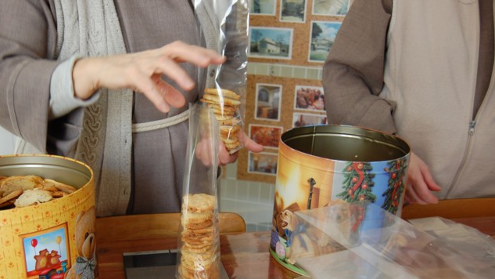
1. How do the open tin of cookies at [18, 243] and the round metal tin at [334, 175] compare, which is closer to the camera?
The nearer one is the open tin of cookies.
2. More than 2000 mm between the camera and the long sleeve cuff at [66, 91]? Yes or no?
no
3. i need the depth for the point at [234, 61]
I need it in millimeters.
Estimated at 1468 mm.
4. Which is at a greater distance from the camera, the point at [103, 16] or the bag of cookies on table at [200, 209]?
The point at [103, 16], I'd say.
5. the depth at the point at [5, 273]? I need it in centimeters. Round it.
It's roughly 102 cm from the lens.
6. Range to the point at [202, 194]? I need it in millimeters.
It's 1211 mm away.
